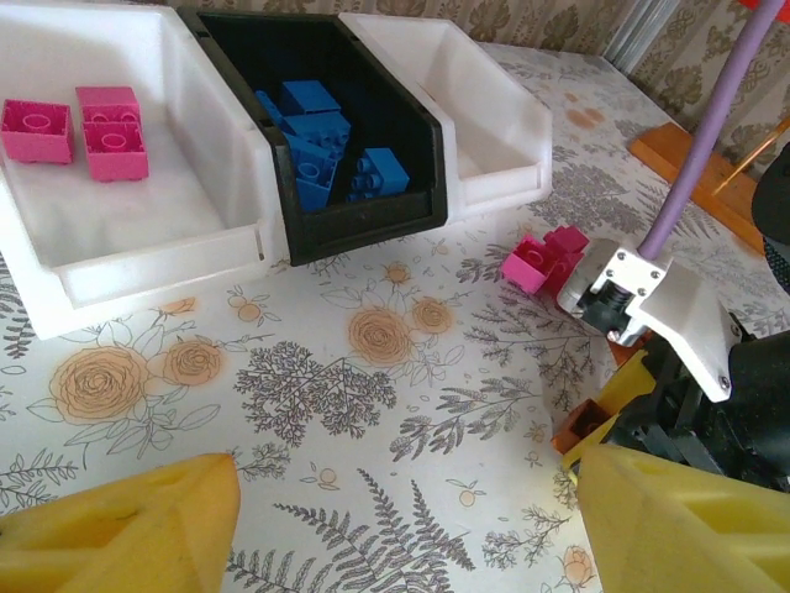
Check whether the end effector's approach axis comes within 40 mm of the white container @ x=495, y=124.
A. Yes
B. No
B. No
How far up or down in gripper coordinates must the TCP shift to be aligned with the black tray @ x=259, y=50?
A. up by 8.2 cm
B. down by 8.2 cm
A. up by 8.2 cm
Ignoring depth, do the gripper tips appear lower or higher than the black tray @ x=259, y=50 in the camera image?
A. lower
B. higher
A. lower
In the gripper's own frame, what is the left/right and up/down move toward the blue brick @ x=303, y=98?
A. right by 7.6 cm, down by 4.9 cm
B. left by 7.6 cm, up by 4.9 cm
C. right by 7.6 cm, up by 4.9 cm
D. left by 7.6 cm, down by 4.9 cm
B. left by 7.6 cm, up by 4.9 cm
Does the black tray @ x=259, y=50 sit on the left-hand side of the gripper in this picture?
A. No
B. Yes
B. Yes
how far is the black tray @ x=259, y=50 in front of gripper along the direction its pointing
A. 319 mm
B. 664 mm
A. 319 mm
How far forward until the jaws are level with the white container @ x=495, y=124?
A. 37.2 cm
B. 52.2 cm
A. 37.2 cm
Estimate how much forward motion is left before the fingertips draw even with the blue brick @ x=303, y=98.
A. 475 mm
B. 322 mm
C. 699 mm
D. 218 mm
B. 322 mm
